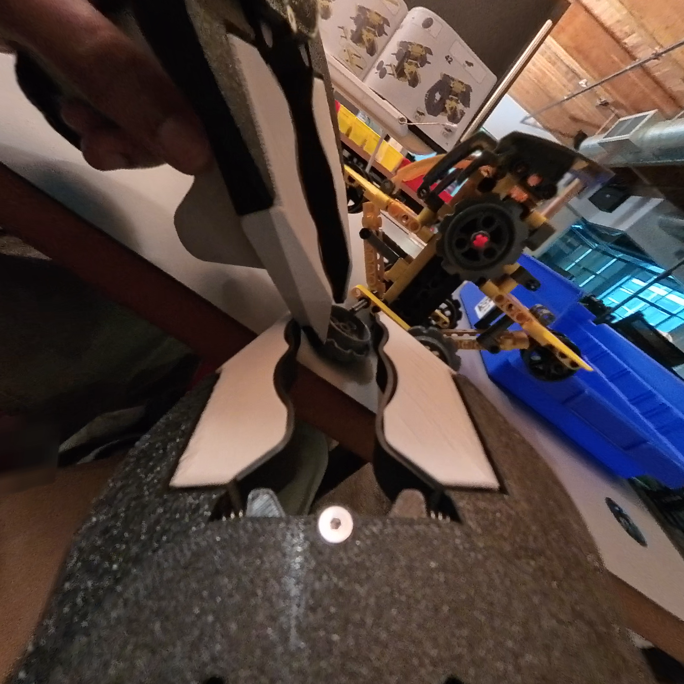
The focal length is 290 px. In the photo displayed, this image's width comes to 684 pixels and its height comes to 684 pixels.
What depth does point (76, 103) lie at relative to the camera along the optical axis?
0.106 m

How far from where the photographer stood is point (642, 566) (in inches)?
7.57

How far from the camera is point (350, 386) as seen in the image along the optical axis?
0.488 feet

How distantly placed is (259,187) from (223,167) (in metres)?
0.012

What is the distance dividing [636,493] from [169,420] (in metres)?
0.431

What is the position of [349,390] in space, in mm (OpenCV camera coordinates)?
(4, 24, 146)

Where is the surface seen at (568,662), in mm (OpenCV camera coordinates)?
(30, 42, 38)

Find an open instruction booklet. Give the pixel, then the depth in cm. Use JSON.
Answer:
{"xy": [407, 55], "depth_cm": 44.6}

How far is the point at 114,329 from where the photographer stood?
0.271 m

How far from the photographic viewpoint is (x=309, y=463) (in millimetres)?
286

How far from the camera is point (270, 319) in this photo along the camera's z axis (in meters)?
0.150

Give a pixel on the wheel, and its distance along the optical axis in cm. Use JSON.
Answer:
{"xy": [350, 335], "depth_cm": 15.0}

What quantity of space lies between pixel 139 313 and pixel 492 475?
159 mm

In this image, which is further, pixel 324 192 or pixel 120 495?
pixel 324 192

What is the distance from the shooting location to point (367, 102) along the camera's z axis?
1.539 feet

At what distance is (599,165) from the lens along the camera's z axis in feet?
0.365

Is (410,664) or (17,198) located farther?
(17,198)

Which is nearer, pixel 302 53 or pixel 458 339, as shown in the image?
pixel 302 53

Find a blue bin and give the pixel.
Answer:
[592, 388]

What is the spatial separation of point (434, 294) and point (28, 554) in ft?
0.817
